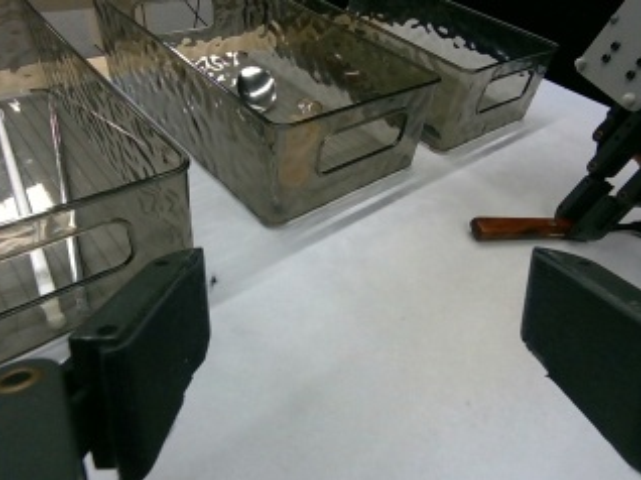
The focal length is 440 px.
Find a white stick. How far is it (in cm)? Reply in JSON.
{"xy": [55, 311], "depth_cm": 19.9}
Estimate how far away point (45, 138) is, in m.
0.324
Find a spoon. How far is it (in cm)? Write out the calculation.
Location: (257, 83)
Opposite edges: (240, 71), (273, 104)
Size in the image = √((273 − 240)² + (104 − 71)²) = 47 px
Actual size ≈ 4.0 cm
Depth = focal length × actual size ÷ size in the image = 440 × 4.0 ÷ 47 = 37.4 cm
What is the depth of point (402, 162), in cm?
35.2
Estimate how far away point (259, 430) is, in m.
0.194
